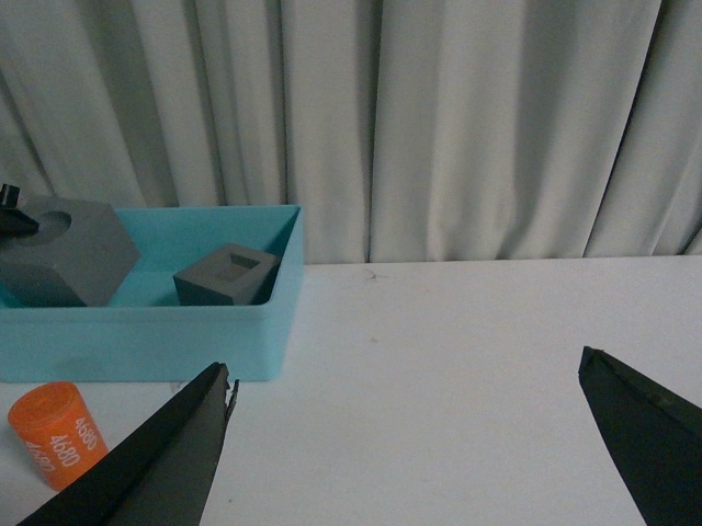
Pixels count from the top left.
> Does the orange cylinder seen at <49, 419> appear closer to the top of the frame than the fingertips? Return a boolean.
False
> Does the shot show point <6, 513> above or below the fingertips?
Below
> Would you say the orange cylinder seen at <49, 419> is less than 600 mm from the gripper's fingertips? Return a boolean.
True
